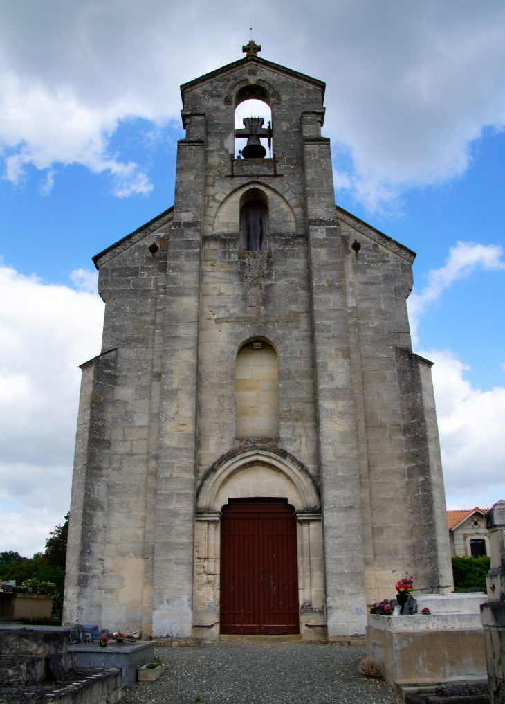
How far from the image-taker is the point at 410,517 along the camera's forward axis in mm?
12023

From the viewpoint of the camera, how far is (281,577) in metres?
11.8

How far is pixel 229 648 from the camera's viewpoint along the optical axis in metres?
10.2

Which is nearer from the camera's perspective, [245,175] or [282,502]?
[282,502]

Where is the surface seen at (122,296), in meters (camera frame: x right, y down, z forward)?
(-2.99, -1.27, 13.93)

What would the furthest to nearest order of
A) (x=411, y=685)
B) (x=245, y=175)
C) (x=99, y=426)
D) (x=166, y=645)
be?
(x=245, y=175), (x=99, y=426), (x=166, y=645), (x=411, y=685)

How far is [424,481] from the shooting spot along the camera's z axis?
12.1m

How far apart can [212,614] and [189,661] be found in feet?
8.08

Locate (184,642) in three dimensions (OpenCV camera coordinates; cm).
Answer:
(-119, 508, 1063)

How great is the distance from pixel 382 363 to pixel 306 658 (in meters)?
6.37

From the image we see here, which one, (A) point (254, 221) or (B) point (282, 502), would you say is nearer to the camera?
(B) point (282, 502)

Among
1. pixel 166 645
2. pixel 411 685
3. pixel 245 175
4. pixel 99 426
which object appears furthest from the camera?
pixel 245 175

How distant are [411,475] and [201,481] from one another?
13.9 feet

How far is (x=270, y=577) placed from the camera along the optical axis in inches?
466

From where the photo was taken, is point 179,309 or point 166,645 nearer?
point 166,645

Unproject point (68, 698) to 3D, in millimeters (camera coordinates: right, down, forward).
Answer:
(-1580, 2970, 5203)

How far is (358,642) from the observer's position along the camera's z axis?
34.8 feet

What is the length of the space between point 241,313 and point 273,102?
6018mm

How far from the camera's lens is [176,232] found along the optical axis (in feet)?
45.2

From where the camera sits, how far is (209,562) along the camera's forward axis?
11.6 m

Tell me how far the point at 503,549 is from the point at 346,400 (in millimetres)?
7228

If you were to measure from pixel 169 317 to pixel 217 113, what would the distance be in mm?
5933

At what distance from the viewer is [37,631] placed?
229 inches
